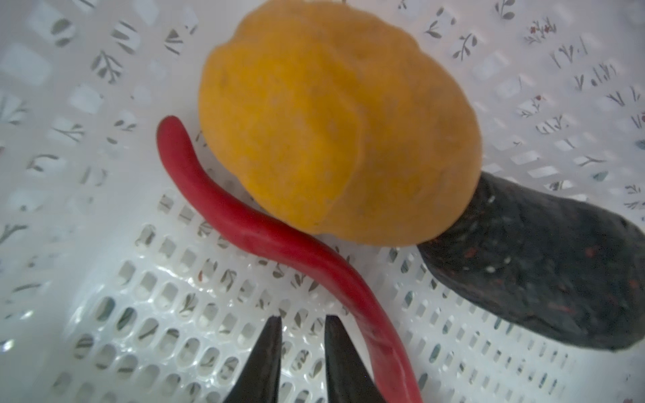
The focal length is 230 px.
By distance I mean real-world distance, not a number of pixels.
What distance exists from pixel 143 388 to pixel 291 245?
8.9 centimetres

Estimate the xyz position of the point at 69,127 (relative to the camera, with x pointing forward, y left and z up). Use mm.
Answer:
(78, 81, 24)

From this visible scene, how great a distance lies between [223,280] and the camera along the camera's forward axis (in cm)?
10.4

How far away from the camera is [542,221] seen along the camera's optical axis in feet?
0.241

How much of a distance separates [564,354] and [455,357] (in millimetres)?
79

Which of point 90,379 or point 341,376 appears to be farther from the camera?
point 90,379

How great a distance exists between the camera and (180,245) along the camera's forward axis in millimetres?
99

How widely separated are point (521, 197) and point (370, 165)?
6.5 centimetres

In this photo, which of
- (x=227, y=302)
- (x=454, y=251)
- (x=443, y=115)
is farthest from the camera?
(x=227, y=302)

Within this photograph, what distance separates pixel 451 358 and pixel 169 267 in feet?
0.512

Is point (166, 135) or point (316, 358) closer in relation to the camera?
point (166, 135)

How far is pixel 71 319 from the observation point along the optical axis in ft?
0.301

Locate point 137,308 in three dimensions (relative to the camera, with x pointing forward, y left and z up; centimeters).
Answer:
(9.7, 7.1, -4.4)

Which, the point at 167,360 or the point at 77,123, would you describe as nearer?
the point at 77,123

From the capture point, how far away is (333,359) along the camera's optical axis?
0.070 metres

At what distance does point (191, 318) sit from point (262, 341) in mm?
45

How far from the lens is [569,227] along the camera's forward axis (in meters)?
0.073

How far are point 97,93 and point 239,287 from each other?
88mm

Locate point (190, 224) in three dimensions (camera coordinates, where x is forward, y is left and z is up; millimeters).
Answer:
(100, 50, -10)

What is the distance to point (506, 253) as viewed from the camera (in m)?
0.075

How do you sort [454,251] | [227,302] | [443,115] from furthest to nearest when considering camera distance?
[227,302]
[454,251]
[443,115]

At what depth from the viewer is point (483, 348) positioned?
13.1 centimetres

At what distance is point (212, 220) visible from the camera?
0.283 ft
